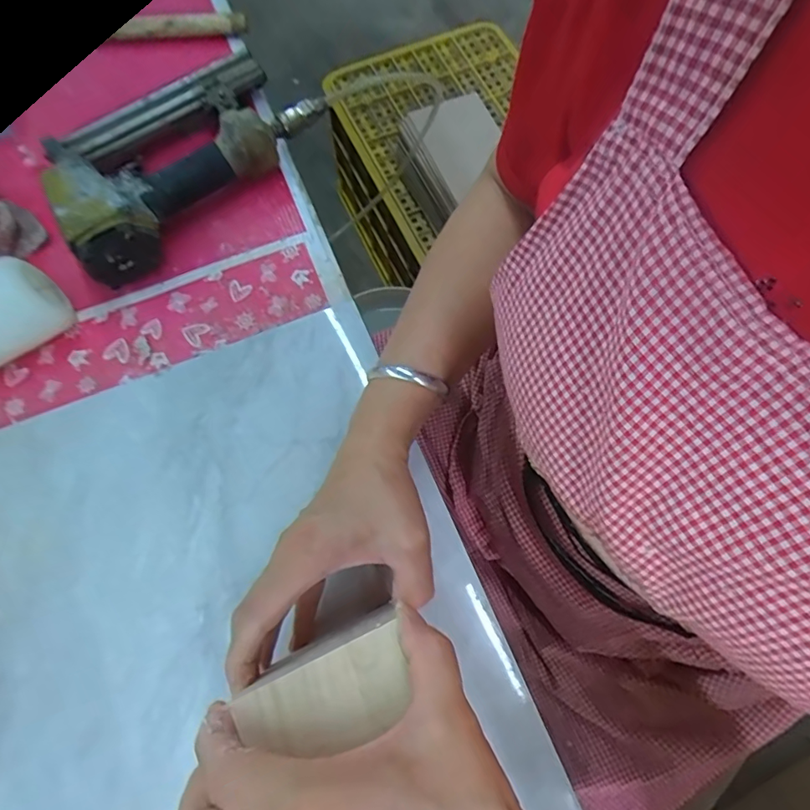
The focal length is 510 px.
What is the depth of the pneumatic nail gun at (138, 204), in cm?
45.5
